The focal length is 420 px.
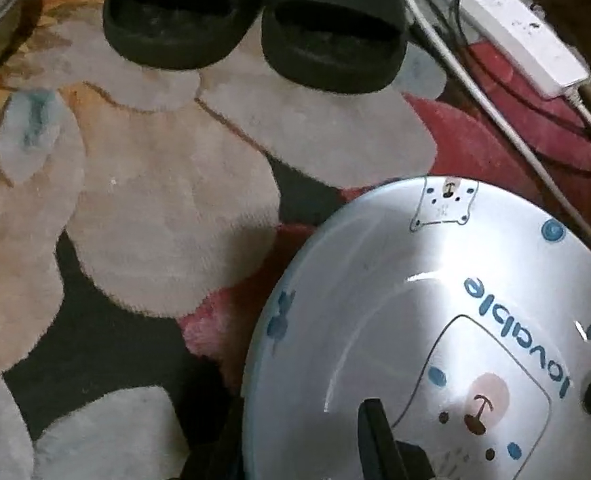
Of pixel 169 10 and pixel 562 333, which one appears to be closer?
pixel 562 333

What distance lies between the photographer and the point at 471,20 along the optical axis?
0.327m

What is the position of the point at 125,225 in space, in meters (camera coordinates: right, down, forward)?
(-0.082, -0.009, 0.192)

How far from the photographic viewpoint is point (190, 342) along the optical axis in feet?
0.582

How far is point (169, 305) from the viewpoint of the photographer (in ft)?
0.597

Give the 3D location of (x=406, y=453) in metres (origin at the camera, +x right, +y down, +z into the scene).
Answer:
(0.027, 0.051, 0.088)

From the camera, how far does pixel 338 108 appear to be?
0.812 feet

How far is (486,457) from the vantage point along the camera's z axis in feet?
0.458

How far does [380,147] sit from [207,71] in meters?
0.115

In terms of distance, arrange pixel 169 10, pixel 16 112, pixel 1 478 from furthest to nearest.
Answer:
pixel 169 10 → pixel 16 112 → pixel 1 478

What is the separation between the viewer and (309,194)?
219 mm

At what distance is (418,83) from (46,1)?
292 mm

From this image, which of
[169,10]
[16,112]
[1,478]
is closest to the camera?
[1,478]

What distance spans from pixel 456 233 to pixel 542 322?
60 mm

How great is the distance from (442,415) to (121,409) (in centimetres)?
13.4

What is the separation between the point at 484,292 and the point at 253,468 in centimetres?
12.3

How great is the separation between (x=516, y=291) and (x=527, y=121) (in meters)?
0.199

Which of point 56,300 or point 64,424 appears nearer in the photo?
point 64,424

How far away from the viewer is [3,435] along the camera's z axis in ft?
0.461

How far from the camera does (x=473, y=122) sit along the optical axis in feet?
0.898

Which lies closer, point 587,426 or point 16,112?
point 587,426

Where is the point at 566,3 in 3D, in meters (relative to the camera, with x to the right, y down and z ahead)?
(0.334, -0.324, 0.390)

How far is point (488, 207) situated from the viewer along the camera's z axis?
157 mm
